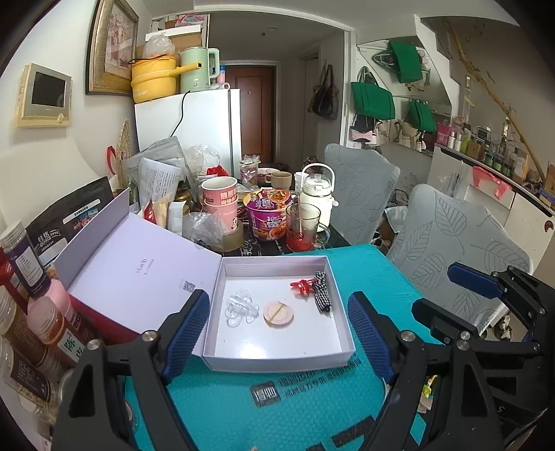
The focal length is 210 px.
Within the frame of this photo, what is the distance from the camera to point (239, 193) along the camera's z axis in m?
0.793

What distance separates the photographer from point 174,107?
0.755m

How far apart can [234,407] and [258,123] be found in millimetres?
4052

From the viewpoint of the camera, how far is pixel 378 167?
0.741 meters

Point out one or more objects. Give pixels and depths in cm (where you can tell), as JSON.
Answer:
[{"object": "red clip", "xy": [302, 286], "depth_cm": 40.9}, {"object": "teal mat", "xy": [364, 274], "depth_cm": 46.5}, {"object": "round pink compact", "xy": [278, 313], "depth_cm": 36.9}, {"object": "checked bow", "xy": [322, 290], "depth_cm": 40.0}, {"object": "open white box", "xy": [278, 357]}]

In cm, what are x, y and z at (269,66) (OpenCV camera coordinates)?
(-13.0, -301.3, 292.7)

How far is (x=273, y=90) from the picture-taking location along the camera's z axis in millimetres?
3250

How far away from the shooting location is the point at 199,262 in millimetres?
381

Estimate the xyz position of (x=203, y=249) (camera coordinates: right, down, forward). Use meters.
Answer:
(-0.147, 0.031, 0.413)

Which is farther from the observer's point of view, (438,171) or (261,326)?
(438,171)

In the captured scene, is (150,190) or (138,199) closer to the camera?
(150,190)

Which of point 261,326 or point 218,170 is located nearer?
point 261,326

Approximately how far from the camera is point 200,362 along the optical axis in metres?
0.293

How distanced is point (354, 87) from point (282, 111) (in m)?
2.144

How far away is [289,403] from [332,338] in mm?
140

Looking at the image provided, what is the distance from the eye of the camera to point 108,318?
0.205 m

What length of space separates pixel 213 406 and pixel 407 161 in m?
2.397

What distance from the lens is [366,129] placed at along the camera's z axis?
166.7 cm
